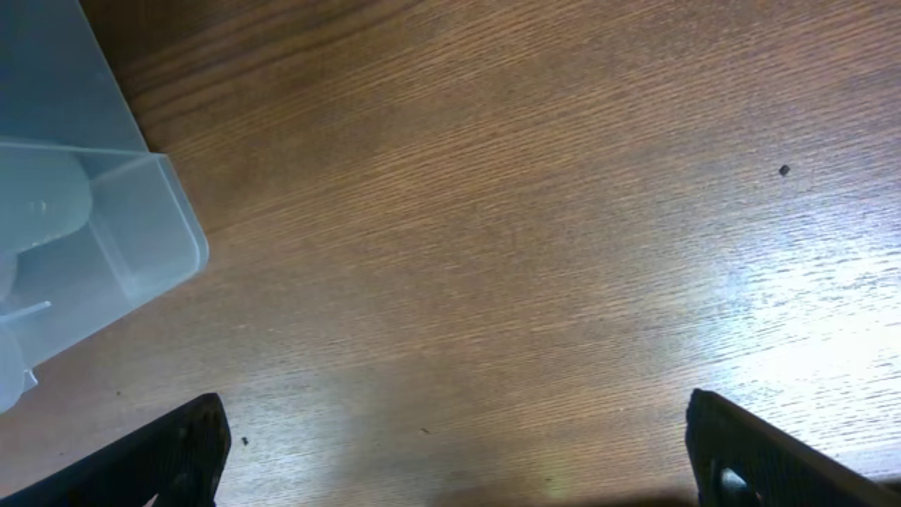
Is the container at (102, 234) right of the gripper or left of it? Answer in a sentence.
From the hand's current position, the container at (102, 234) is to the left.

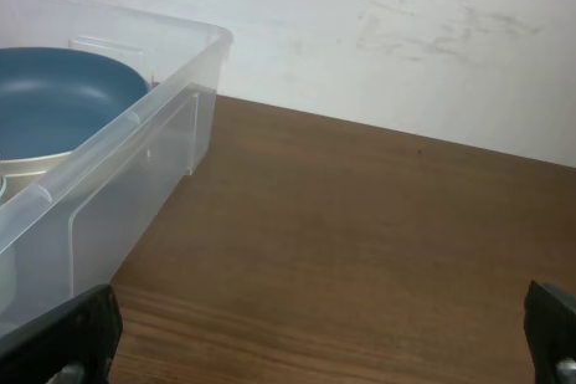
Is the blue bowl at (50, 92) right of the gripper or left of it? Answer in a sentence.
From the hand's current position, the blue bowl at (50, 92) is to the left.

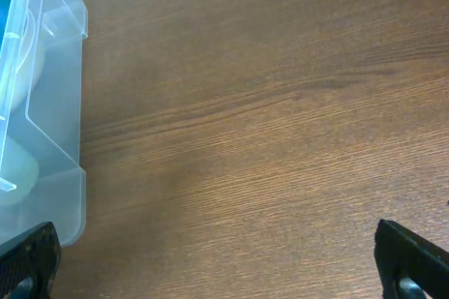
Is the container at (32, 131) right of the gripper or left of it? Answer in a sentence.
From the hand's current position, the container at (32, 131) is to the left.

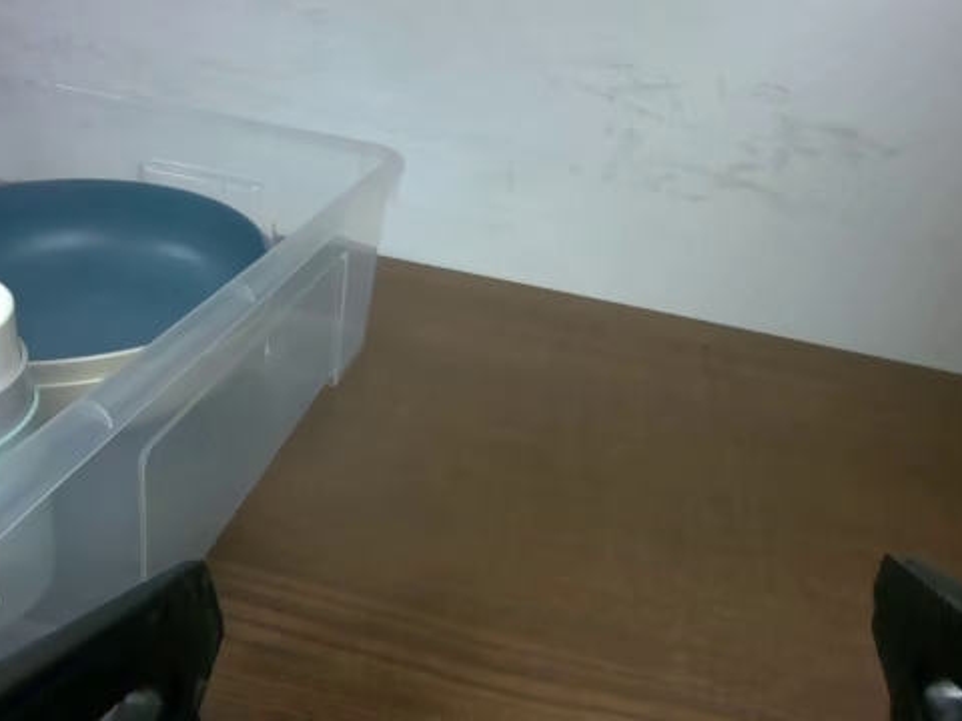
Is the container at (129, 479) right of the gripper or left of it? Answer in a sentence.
From the hand's current position, the container at (129, 479) is to the left.

